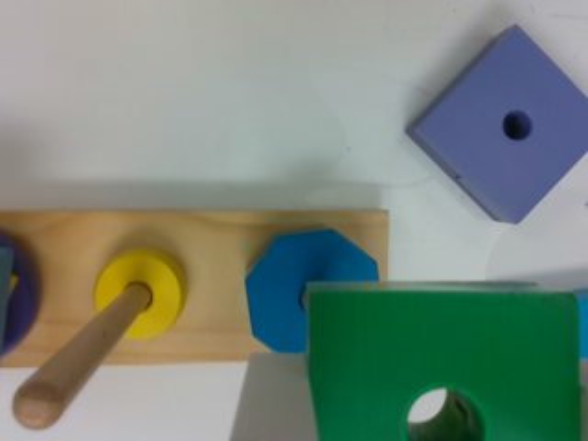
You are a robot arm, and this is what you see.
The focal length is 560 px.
camera-to-surface at (204,212) distance: 316 millimeters
the surface at (520,74) depth from viewpoint: 315 millimeters
camera-to-surface at (140,162) distance: 330 millimeters
measured depth of the surface at (438,70): 339 millimeters
the surface at (419,173) observed depth: 343 millimeters
